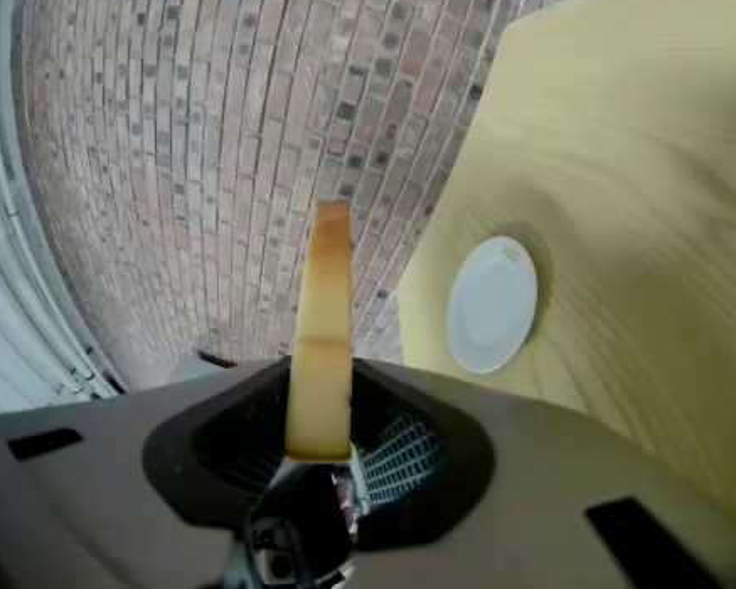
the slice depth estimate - 4.1 in
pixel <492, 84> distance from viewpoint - 13.6 in
